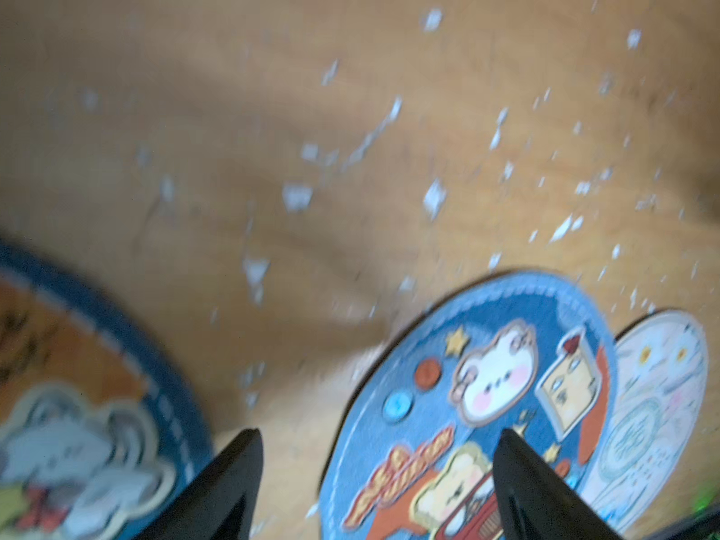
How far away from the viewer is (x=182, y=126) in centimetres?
8.0

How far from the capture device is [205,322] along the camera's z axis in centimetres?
9.3

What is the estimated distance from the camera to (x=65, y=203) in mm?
75

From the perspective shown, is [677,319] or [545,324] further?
[677,319]

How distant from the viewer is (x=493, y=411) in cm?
15.1

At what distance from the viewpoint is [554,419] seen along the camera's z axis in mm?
173

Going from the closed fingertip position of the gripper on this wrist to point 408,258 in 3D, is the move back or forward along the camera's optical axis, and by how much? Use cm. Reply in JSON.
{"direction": "forward", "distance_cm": 1.8}

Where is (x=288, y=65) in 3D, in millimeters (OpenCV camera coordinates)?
(-20, -54, 86)

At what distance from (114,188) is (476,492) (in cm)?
20.0

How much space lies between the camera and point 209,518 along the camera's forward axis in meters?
0.067

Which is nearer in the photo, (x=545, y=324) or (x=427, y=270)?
(x=427, y=270)

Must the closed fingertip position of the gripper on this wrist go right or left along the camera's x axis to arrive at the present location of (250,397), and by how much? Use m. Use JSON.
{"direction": "left", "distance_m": 0.039}

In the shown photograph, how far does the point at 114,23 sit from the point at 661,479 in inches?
16.50

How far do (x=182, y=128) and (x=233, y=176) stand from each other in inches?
0.63

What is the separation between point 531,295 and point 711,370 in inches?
9.28

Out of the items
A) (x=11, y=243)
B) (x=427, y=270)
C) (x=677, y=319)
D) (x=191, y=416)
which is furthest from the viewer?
(x=677, y=319)

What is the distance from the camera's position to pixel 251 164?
8.8 cm

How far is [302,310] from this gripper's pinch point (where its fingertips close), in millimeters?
44

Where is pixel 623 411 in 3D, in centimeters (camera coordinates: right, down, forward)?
(17.6, 8.8, 20.0)

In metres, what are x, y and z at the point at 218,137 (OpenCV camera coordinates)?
(-0.039, -0.034, 0.084)

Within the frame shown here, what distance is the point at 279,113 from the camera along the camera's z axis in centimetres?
8.8

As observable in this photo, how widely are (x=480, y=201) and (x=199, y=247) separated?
0.102 meters

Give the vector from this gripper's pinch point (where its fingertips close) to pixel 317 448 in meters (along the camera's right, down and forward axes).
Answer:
(-0.018, 0.015, 0.023)

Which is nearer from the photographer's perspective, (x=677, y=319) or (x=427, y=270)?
(x=427, y=270)

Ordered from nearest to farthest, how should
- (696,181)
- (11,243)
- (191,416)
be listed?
(11,243), (191,416), (696,181)

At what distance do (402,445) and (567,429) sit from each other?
0.117m

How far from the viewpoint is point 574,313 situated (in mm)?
157
